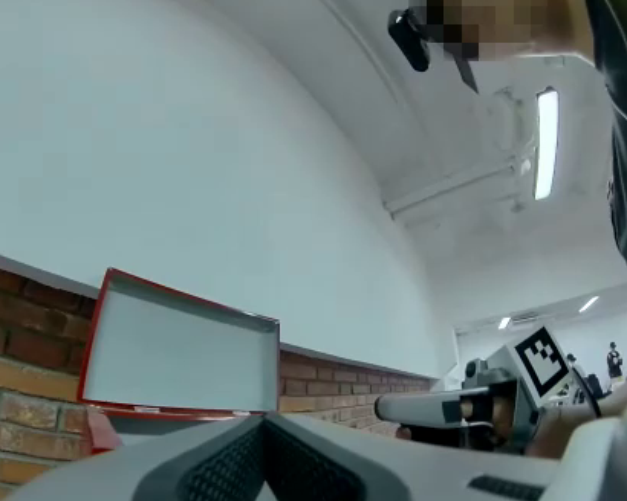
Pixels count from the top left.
Give me the direct distance from the spot at pixel (150, 217) to the spot at pixel (415, 225). Measure in centimeters.
=> 298.7
What's the distance to the spot at pixel (331, 413) from the camera position? Measure in centimeters.
=> 80.6
Does the gap between the lens and the spot at pixel (150, 217) exceed 30 cm?
=> yes
How far is the spot at pixel (415, 225) from me, looking through this camera? Measure in centimeters.
=> 290.3
